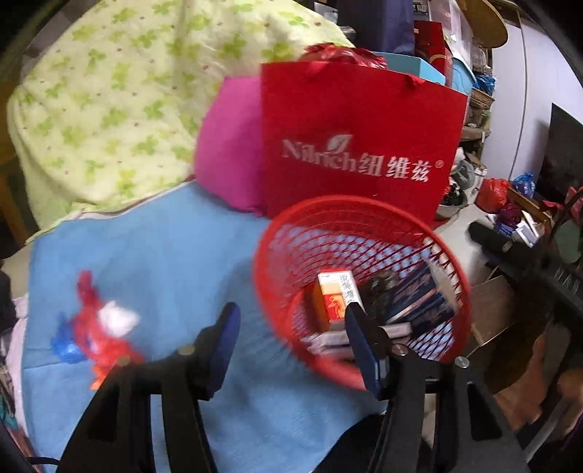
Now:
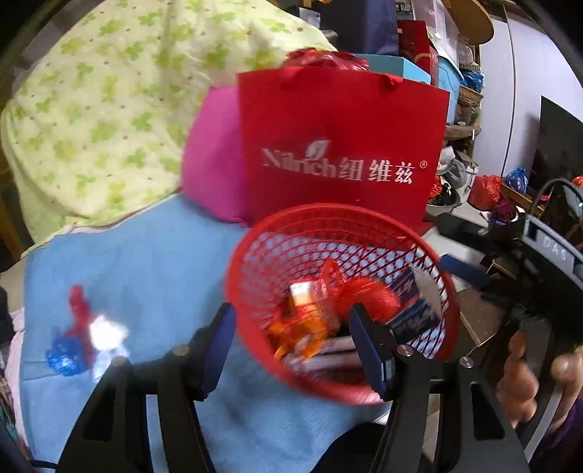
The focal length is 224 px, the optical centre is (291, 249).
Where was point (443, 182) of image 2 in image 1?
[451, 182]
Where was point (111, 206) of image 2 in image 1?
[120, 192]
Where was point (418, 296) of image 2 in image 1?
[435, 290]
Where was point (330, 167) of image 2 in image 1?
[350, 161]
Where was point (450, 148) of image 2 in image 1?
[460, 149]
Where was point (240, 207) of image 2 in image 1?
[255, 197]
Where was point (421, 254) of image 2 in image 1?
[437, 250]
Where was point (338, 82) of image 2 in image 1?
[362, 79]
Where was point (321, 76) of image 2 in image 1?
[343, 72]
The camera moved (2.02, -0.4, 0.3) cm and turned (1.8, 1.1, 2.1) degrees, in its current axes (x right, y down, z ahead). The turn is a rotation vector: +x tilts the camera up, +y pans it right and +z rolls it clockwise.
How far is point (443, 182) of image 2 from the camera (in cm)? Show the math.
Match in image 1: (451, 182)
Lens distortion: too large to triangulate
Depth ≈ 109.7 cm
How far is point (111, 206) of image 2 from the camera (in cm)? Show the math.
Match in image 1: (120, 192)
Lens distortion: too large to triangulate
Depth ≈ 63.0 cm
